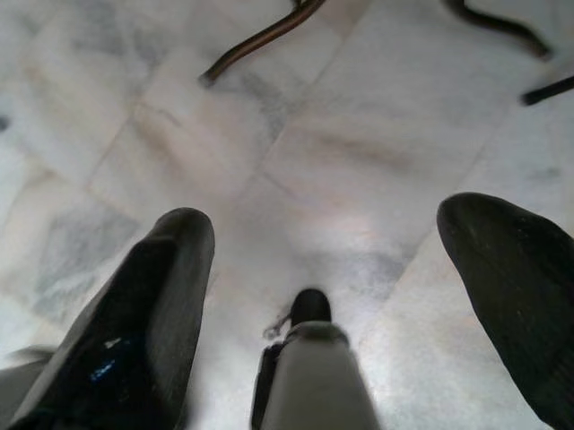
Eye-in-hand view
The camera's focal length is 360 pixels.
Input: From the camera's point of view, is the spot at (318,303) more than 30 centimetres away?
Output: yep
